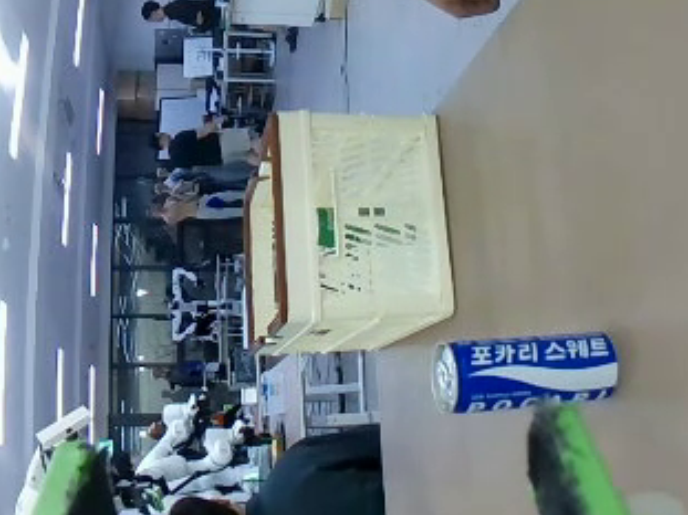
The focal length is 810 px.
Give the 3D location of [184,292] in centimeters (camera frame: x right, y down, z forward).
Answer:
(-95.1, 21.5, 476.1)

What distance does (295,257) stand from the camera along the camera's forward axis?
31.34 inches

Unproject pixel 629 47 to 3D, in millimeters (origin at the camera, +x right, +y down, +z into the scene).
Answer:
(192, -139, 505)

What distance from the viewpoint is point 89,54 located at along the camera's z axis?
4.661 m

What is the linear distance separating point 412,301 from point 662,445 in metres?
0.377

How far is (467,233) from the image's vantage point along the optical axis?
82.7 cm

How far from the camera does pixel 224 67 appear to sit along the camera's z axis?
478.6 cm

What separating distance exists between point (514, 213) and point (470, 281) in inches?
5.38

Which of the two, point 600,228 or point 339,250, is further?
point 339,250

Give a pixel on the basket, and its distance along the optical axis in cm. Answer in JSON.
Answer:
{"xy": [352, 226], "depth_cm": 82.4}

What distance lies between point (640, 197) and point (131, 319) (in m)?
4.460

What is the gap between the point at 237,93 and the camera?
15.774 ft

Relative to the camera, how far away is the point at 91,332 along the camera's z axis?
464.8 centimetres

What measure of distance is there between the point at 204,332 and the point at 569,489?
475.3 cm

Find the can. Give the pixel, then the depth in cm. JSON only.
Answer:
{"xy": [525, 372], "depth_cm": 51.6}

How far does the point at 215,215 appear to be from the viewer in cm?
479.7

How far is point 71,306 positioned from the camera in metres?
4.615
